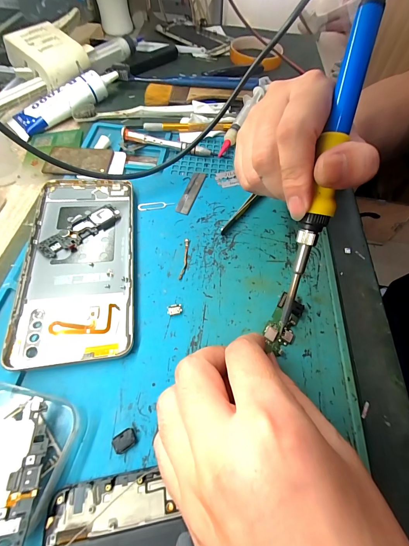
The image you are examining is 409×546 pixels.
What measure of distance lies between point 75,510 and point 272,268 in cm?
18.5

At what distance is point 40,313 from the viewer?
0.190 m

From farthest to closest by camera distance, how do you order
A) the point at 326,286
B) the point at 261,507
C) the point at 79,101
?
the point at 79,101 > the point at 326,286 > the point at 261,507

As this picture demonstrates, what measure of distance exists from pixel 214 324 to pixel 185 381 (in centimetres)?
6.7

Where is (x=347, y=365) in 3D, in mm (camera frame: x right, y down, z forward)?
(96, 61, 177)

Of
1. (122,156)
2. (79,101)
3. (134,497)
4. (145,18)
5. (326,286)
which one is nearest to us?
(134,497)

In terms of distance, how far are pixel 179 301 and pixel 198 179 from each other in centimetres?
13.2

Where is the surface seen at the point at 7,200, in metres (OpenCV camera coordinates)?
(-0.181, -0.068, 0.256)

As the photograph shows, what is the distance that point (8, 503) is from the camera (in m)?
0.132

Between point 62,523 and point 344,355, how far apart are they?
180mm

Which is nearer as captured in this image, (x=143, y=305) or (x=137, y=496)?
(x=137, y=496)

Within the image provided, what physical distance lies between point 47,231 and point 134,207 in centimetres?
7.2

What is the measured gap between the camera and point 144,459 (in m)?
0.155

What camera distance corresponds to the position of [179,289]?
0.675 feet

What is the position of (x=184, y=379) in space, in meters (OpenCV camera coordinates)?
(-0.009, 0.050, 0.131)

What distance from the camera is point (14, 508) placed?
0.132m

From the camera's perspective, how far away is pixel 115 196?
24.7cm

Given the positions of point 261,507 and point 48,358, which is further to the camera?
point 48,358

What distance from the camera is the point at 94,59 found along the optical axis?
33.4 centimetres

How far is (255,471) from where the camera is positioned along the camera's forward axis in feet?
0.304

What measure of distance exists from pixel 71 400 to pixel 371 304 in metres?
0.216

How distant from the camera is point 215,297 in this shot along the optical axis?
202mm

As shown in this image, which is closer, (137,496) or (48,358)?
(137,496)
